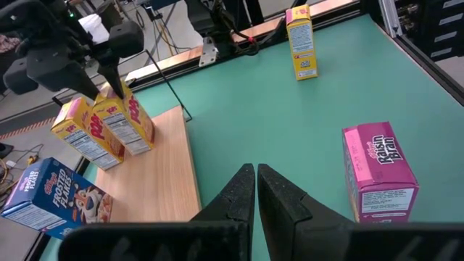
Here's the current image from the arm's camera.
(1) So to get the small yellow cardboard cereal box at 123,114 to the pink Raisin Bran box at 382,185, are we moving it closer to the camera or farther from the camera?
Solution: closer
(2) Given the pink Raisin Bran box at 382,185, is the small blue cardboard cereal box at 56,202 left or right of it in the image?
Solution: left
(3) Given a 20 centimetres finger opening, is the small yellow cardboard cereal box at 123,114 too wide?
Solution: no
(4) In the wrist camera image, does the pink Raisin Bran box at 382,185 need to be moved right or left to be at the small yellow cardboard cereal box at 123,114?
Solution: left
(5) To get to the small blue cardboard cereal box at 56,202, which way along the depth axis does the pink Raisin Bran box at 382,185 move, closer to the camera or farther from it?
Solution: farther
